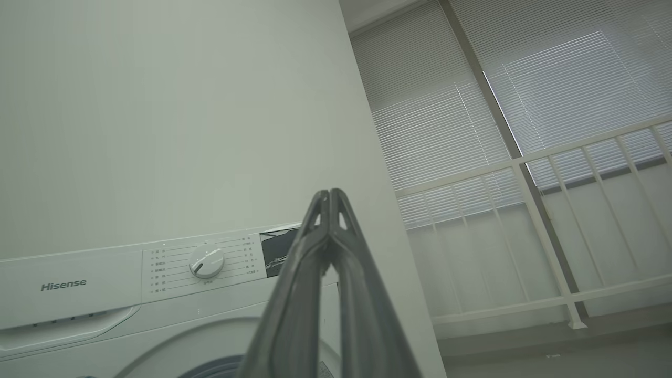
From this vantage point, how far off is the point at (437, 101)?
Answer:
The point at (437, 101) sits about 1.826 metres away.
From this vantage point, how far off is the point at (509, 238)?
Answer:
The point at (509, 238) sits about 1.656 metres away.
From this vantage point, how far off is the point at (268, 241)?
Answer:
The point at (268, 241) sits about 0.509 metres away.
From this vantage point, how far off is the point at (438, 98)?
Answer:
The point at (438, 98) sits about 1.825 metres away.
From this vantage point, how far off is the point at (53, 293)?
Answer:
The point at (53, 293) sits about 0.350 metres away.
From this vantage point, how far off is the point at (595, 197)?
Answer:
The point at (595, 197) sits about 1.480 metres away.
